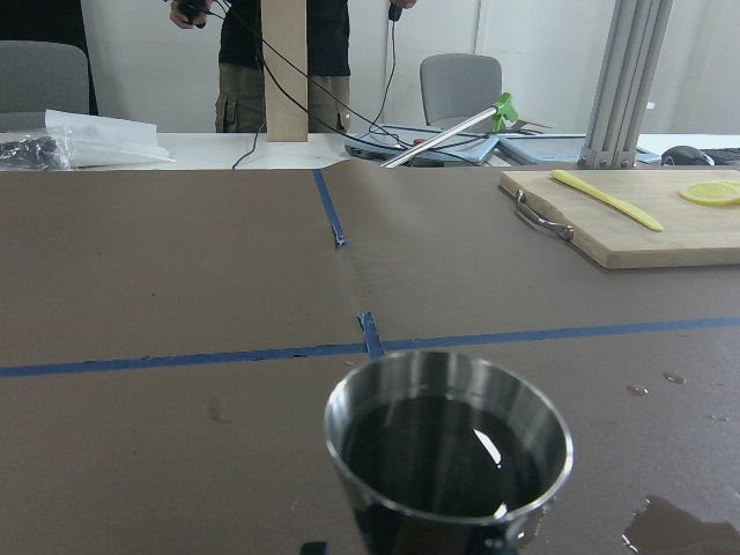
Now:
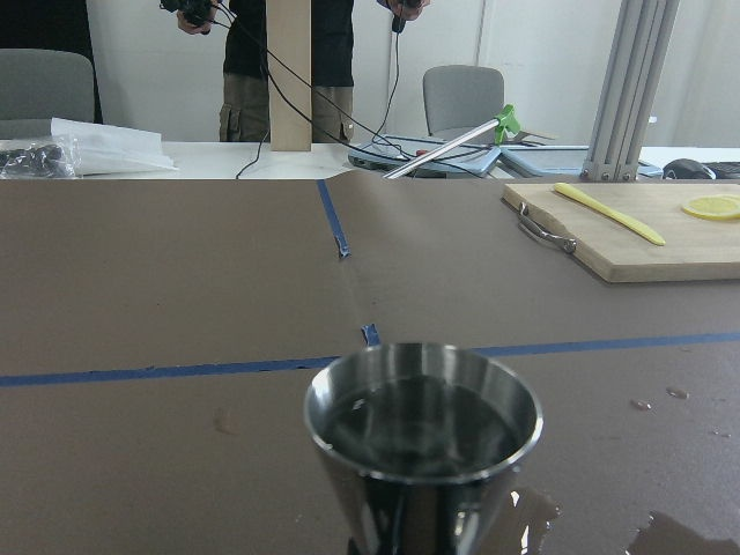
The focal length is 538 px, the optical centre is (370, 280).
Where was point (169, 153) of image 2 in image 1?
[165, 144]
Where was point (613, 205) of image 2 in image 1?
[611, 191]
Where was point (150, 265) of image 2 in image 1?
[146, 255]
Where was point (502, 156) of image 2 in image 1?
[499, 145]
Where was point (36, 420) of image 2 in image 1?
[31, 410]
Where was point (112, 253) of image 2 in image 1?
[107, 244]
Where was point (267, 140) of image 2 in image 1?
[263, 131]
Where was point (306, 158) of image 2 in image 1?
[303, 149]
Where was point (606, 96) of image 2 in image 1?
[603, 82]
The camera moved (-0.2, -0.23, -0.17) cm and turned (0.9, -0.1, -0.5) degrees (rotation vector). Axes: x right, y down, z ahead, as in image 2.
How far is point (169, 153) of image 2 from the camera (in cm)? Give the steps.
Match in image 1: (165, 144)
Lens distortion: small
Without the rotation = (165, 144) rotated by (-0.9, 0.1, 0.5) degrees = (168, 151)
Shift in y = 151 − 153 = -2 px, too small to triangulate
Depth ≈ 120.2 cm
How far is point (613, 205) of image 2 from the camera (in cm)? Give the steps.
Match in image 1: (611, 191)
Lens distortion: small
Without the rotation = (611, 191) rotated by (-0.9, 0.1, 0.5) degrees = (612, 202)
Shift in y = 202 − 205 = -3 px, too small to triangulate
Depth ≈ 59.2 cm
